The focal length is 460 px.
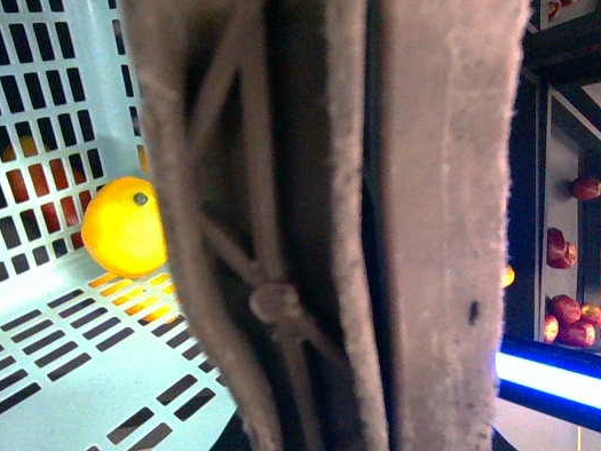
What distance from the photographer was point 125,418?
0.22 m

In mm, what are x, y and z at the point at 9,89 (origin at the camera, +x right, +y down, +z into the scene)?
(-164, -76, 258)

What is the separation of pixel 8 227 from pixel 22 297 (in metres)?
0.05

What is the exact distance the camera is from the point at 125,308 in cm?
29.1

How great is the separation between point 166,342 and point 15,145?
14.4 centimetres

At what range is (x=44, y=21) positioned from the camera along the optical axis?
0.27m

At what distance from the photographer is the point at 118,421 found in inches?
8.58

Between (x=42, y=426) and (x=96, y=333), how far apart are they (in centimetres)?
6.5

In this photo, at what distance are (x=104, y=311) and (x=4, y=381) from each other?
0.07m

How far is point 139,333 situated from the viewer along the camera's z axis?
27.2 cm

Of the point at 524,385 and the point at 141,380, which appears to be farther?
the point at 524,385

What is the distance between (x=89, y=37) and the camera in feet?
0.95

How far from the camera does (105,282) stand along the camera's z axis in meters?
0.32

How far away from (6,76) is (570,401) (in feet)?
1.34

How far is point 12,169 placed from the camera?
0.909ft

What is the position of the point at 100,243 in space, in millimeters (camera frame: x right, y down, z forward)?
(-127, 11, 288)

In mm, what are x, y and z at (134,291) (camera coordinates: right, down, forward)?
(-112, 45, 306)

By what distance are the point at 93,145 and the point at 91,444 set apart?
0.19 metres

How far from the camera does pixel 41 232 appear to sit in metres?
0.30
